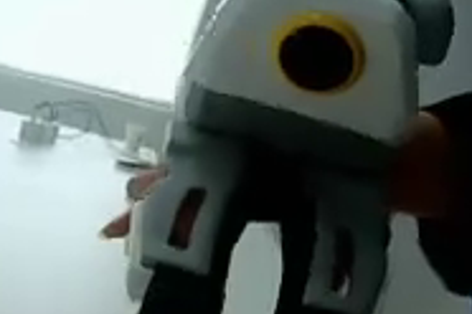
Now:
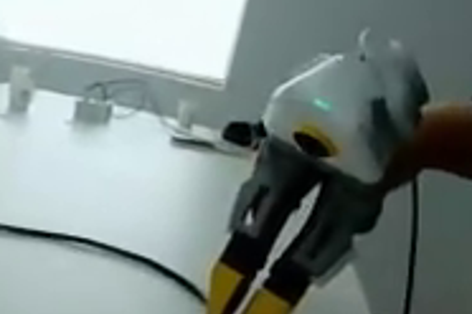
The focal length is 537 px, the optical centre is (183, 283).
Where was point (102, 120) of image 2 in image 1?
[48, 141]
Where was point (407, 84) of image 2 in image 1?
moved
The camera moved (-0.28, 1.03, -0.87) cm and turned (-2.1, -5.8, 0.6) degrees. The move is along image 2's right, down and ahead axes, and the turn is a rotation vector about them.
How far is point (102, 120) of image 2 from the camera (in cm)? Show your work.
In image 1: (48, 141)
Lens distortion: too large to triangulate
Depth by eye ≈ 132.9 cm
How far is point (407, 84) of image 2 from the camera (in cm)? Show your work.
In image 1: it moved, so can't triangulate
Depth by eye ≈ 24.0 cm
